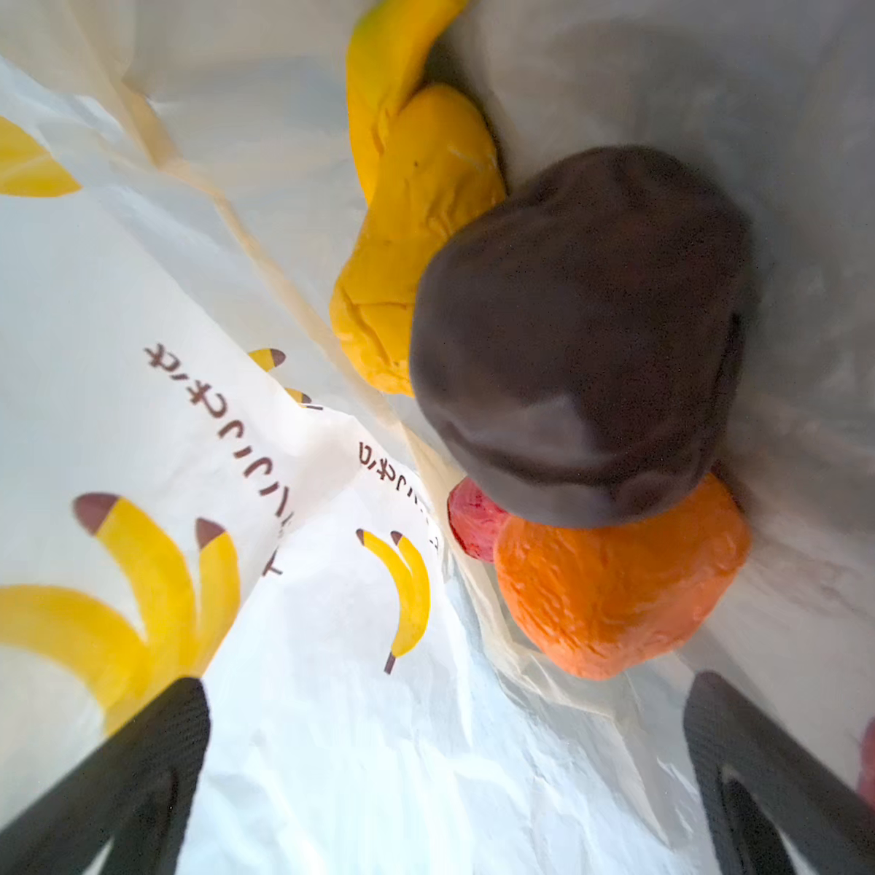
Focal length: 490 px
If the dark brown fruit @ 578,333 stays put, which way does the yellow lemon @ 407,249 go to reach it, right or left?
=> Right.
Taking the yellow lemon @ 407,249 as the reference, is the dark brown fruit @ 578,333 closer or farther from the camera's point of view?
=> Closer.
